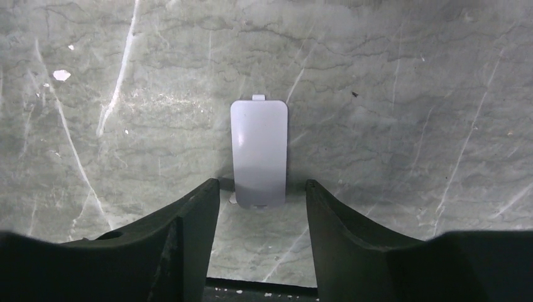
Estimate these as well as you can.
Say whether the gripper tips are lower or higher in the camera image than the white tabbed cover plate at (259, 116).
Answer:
Lower.
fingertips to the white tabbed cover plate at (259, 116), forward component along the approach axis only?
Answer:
15 millimetres.
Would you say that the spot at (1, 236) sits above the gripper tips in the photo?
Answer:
No.
